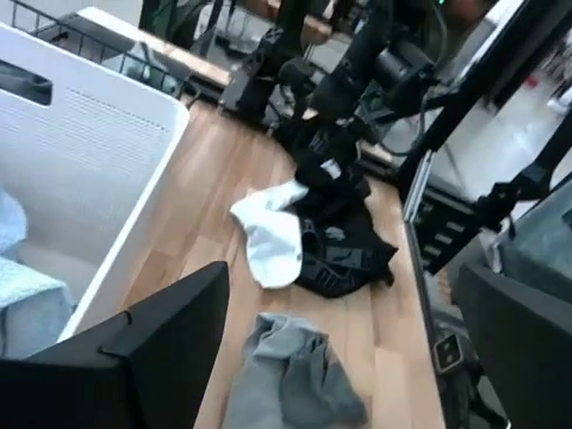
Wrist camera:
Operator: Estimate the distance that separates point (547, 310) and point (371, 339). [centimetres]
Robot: Around 48 cm
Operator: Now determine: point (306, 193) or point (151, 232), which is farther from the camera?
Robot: Point (306, 193)
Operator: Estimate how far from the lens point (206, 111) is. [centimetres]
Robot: Around 77 cm
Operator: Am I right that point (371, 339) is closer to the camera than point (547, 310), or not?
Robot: No
